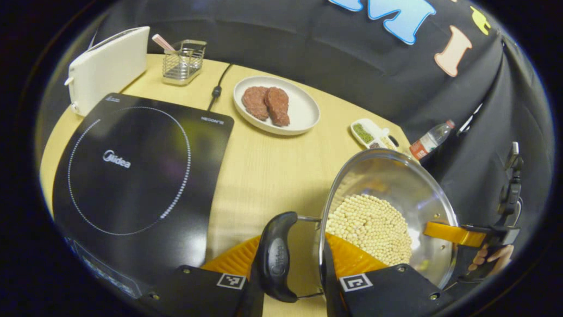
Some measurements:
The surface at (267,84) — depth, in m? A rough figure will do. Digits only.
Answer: 0.44
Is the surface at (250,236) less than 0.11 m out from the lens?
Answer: No
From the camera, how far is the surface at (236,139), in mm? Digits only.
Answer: 309
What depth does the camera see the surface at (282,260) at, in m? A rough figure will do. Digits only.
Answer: 0.09
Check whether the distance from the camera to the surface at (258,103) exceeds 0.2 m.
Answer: Yes
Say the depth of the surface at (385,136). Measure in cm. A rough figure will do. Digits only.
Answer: 52
